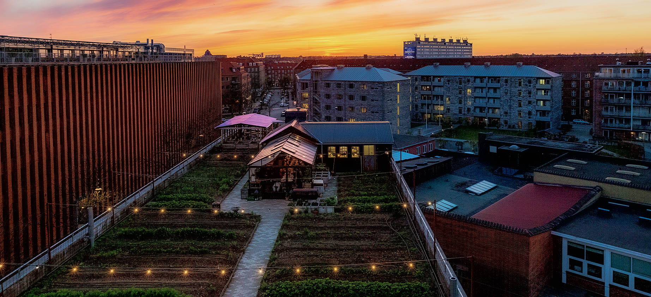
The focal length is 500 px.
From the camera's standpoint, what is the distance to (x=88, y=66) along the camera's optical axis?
77.9 feet

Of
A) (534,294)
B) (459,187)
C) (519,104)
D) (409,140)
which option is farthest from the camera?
(519,104)

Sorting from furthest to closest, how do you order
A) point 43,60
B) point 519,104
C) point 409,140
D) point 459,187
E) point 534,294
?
point 519,104
point 409,140
point 459,187
point 43,60
point 534,294

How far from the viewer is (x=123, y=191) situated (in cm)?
2656

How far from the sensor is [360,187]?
29281mm

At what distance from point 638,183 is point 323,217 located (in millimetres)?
14096

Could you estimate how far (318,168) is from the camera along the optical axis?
32312 millimetres

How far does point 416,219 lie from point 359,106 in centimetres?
3390

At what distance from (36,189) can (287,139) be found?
1557 centimetres

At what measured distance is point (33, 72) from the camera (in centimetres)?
1922

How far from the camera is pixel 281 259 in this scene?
18594mm

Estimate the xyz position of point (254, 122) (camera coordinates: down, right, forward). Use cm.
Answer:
(-228, -612, 4344)

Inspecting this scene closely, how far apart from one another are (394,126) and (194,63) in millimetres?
22890

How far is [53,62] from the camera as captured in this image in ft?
70.6

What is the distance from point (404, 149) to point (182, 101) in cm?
1789

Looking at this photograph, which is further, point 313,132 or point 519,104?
point 519,104

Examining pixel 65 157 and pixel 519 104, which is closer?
pixel 65 157

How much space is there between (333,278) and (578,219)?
32.4 ft

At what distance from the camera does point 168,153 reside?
110ft

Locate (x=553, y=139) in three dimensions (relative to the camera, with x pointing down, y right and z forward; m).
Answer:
(-0.89, 23.06, 50.81)

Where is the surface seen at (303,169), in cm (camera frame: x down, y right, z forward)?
(118, -124, 2855)

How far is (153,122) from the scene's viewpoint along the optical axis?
32344 mm
